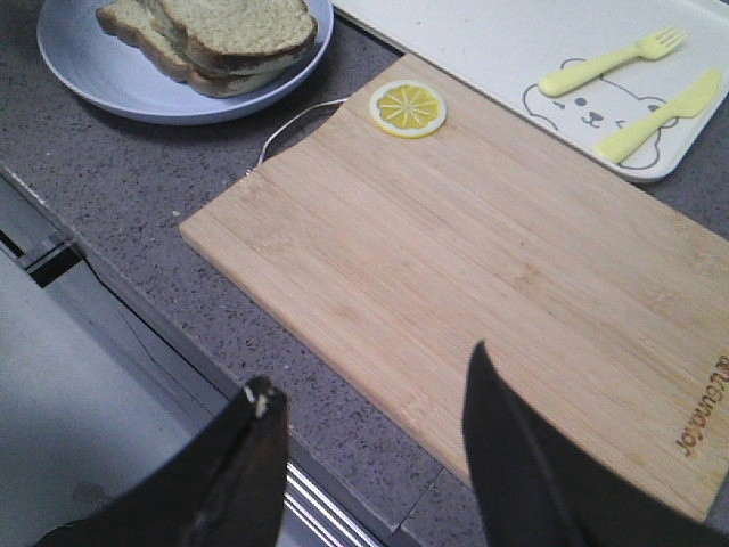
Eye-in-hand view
Q: Would the centre of the photo get closer to the round pale blue plate at pixel [109, 73] if the round pale blue plate at pixel [109, 73] were nudged slightly leftward? Answer in JSON.
A: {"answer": "no"}
Q: Looking at a transparency of this image from the side where it reads correctly, is the round pale blue plate at pixel [109, 73] to the right or left? Answer in JSON.
A: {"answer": "left"}
